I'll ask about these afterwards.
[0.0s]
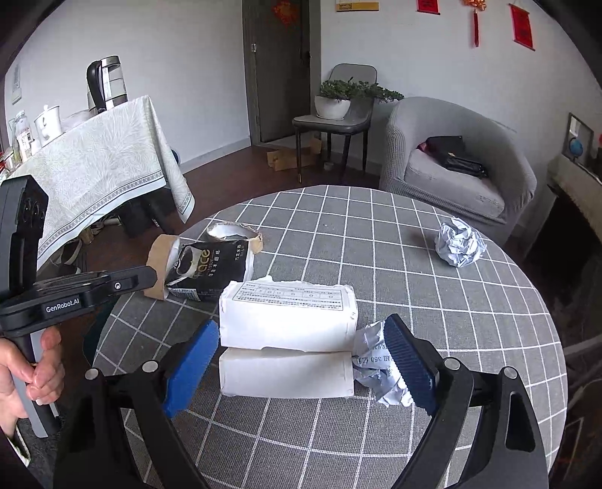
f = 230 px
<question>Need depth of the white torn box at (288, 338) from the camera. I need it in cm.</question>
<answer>11.7cm</answer>
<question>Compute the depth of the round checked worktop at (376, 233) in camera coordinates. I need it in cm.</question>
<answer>25.2cm</answer>
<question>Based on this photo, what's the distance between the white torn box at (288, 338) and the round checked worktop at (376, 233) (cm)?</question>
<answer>17.7cm</answer>
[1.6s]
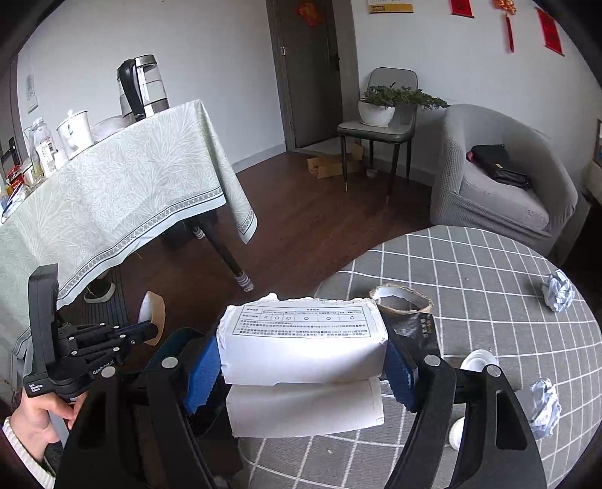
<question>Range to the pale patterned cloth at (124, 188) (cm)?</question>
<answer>39.4cm</answer>
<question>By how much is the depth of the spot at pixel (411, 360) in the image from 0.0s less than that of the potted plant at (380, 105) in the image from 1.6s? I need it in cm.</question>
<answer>96.0cm</answer>
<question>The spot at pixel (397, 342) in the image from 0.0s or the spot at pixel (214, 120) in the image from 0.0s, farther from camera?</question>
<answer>the spot at pixel (214, 120) in the image from 0.0s</answer>
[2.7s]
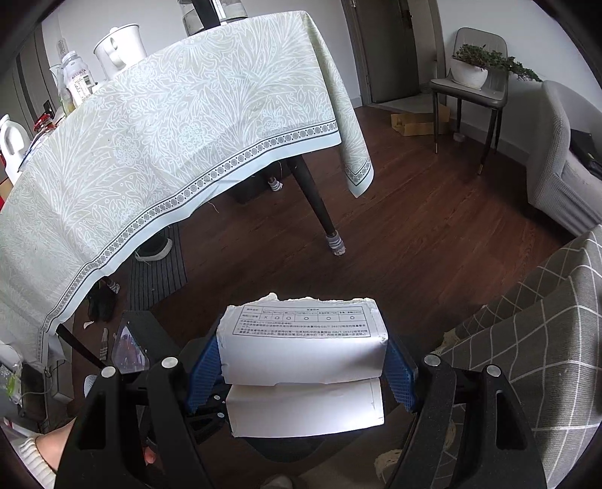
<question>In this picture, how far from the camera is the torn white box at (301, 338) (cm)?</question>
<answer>9.1cm</answer>
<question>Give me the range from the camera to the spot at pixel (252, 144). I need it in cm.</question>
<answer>37.1cm</answer>
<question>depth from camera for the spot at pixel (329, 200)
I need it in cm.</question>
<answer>99.9cm</answer>
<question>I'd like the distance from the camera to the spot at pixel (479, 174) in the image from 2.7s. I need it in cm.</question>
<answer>89.2cm</answer>
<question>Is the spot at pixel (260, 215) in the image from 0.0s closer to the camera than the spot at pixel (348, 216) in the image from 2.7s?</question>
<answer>yes</answer>
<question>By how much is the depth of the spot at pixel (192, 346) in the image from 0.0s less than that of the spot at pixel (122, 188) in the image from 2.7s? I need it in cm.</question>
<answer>20.7cm</answer>
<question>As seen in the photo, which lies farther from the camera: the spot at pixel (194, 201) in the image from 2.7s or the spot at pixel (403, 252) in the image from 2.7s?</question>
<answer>the spot at pixel (403, 252) in the image from 2.7s</answer>
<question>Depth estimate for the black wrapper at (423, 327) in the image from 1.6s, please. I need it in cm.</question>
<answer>16.5cm</answer>
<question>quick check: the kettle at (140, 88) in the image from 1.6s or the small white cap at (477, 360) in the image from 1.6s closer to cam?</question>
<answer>the small white cap</answer>
